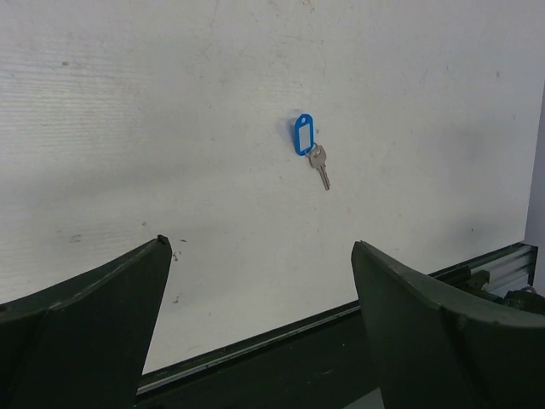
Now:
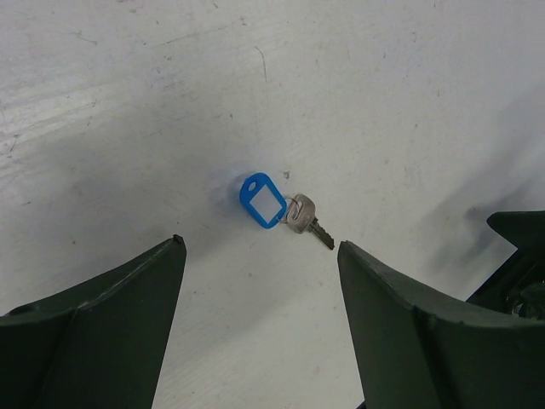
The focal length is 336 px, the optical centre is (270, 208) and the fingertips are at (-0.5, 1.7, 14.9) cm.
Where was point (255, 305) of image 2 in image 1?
[277, 199]
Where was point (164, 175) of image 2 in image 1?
[261, 97]
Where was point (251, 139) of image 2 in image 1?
[306, 101]
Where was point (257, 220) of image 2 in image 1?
[295, 146]
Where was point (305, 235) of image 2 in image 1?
[315, 172]
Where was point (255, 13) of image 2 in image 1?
[329, 41]
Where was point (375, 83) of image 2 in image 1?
[378, 105]
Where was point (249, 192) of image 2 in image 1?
[300, 123]
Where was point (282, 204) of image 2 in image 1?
[311, 144]
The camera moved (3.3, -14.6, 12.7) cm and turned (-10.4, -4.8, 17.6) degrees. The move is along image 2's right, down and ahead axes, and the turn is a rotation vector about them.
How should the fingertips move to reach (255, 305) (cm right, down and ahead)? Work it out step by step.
Match in image 1: (277, 199)
Lens distortion: small
Without the rotation = (277, 199) rotated by (10.4, 4.8, -17.6) degrees = (293, 132)
Disparity in y = 132 - 305 = -173 px
Pixels from centre = 132 - 208 = -76 px
Depth = (focal length * move down - pixels from centre * move ahead) / disparity = (336 * (-14.6) - (-76) * 12.7) / (-173) = (-4905.6 - (-965.2)) / (-173) = -3940.4 / (-173) = 22.8 cm
Right of the camera = (x - centre x) * depth / focal length = (255 - 270) * 22.8 / 336 = -1.0 cm
Down from the camera = (y - centre y) * depth / focal length = (305 - 208) * 22.8 / 336 = 6.6 cm
From the fingertips = (right, down, depth) - fingertips = (-1.0, 6.6, 22.8) - (-0.5, 1.7, 14.9) = (-0.5, 4.9, 7.9) cm
Between the fingers? no
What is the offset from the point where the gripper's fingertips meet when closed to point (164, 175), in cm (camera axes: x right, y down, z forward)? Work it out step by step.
Match in image 1: (261, 97)
Lens distortion: small
Without the rotation = (261, 97) rotated by (10.4, 4.8, -17.6) degrees = (244, 30)
Disparity in y = 30 - 175 = -145 px
Pixels from centre = 30 - 208 = -178 px
Depth = (focal length * move down - pixels from centre * move ahead) / disparity = (336 * (-14.6) - (-178) * 12.7) / (-145) = (-4905.6 - (-2260.6)) / (-145) = -2645 / (-145) = 18.2 cm
Right of the camera = (x - centre x) * depth / focal length = (164 - 270) * 18.2 / 336 = -5.7 cm
Down from the camera = (y - centre y) * depth / focal length = (175 - 208) * 18.2 / 336 = -1.8 cm
From the fingertips = (right, down, depth) - fingertips = (-5.7, -1.8, 18.2) - (-0.5, 1.7, 14.9) = (-5.2, -3.5, 3.3) cm
Between the fingers? no
